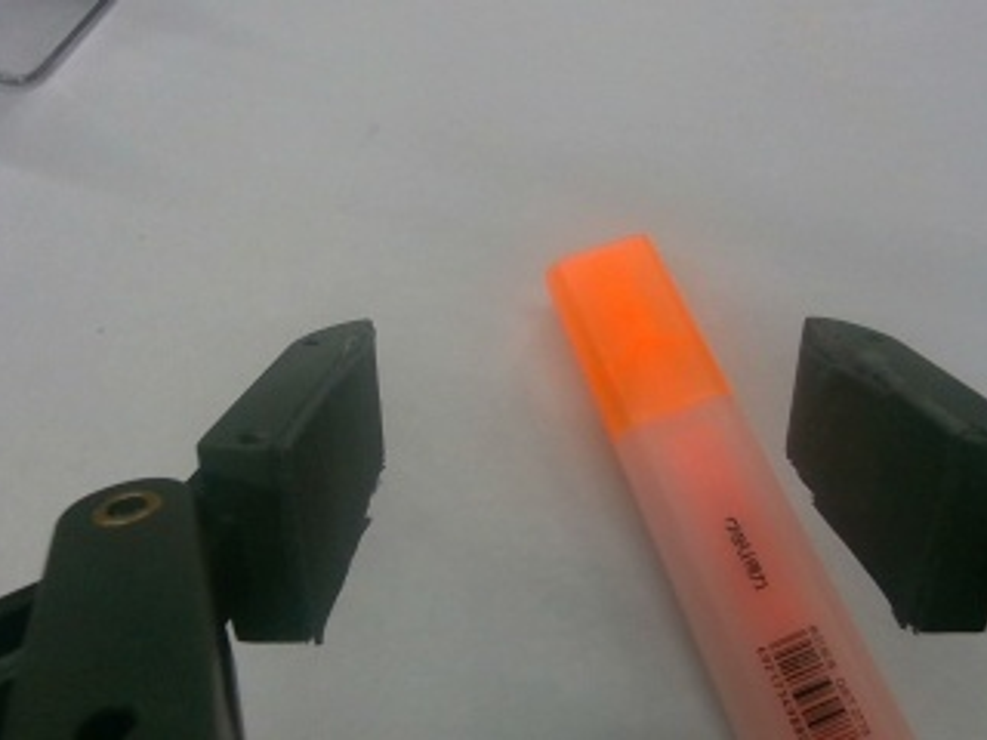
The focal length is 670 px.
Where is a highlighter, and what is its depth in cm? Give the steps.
Pixel: (673, 417)
Opposite edges: (653, 542), (777, 478)
Size in pixels = sqrt((777 - 653)^2 + (542 - 478)^2) = 140 px
Actual size ≈ 2.4 cm
Distance = focal length * actual size / size in pixels = 670 * 2.4 / 140 = 11.5 cm
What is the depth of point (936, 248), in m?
0.156
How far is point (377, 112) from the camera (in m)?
0.181
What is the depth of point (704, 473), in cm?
11.9
